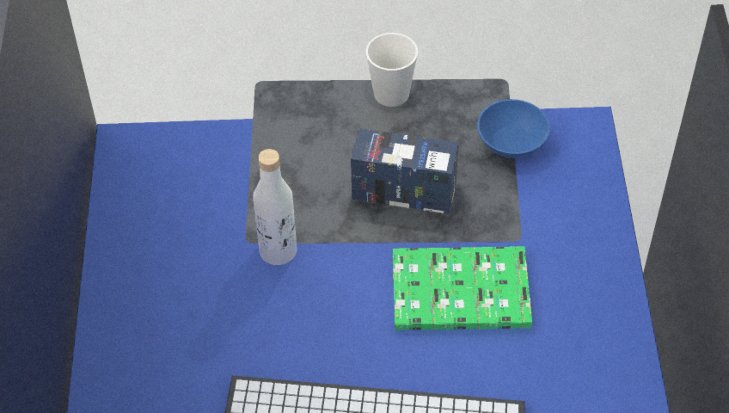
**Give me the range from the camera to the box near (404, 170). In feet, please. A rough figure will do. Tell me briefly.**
Its depth is about 7 ft.

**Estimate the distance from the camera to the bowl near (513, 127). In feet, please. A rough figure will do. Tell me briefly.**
About 8 ft.

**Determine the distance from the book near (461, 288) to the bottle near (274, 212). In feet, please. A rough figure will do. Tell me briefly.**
It comes to 1 ft.

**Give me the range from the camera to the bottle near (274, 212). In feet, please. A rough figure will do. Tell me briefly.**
The bottle near (274, 212) sits about 7 ft away.

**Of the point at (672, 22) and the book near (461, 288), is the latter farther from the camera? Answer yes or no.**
no

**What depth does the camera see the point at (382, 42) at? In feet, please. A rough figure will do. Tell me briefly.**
I'd say 8 ft.

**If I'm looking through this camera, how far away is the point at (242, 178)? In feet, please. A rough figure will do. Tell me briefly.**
8 ft, roughly.

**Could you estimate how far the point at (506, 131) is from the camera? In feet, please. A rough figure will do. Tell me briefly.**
Somewhere near 8 ft.

